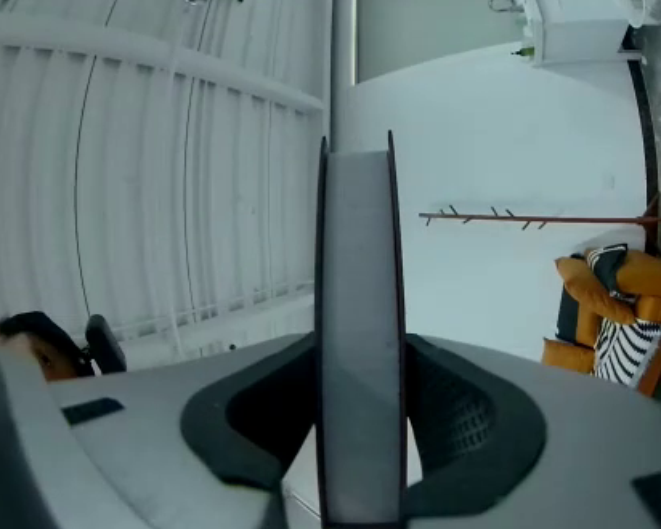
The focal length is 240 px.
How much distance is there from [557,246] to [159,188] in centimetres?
268.2

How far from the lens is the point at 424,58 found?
1515 millimetres

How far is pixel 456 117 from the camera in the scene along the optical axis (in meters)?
1.445

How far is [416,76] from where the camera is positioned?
1.552m

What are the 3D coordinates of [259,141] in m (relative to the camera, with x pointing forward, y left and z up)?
(1.885, 0.640, 1.024)

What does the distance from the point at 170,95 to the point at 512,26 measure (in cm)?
262.2

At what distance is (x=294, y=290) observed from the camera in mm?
2455

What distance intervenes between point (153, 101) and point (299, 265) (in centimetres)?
184.6

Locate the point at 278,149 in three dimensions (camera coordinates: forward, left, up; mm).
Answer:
(2041, 500, 1025)

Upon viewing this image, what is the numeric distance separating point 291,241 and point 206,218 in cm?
83.8

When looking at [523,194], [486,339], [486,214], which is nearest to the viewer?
[523,194]

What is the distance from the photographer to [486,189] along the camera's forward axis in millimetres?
1445

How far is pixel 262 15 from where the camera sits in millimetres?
1505

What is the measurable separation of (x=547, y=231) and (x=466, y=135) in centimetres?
91.0

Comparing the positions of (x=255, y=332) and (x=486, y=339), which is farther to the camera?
(x=255, y=332)

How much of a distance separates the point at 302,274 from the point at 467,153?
6.172 ft

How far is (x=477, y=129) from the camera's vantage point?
1.369 m

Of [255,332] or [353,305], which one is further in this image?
[255,332]

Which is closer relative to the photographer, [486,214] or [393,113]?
[486,214]

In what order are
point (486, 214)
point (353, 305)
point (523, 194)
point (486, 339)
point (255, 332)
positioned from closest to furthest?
point (353, 305) → point (523, 194) → point (486, 214) → point (486, 339) → point (255, 332)

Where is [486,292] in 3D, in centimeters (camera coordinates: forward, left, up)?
(161.1, -115.0, -25.1)

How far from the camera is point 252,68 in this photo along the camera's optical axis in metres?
1.635

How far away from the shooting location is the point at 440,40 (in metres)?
1.372
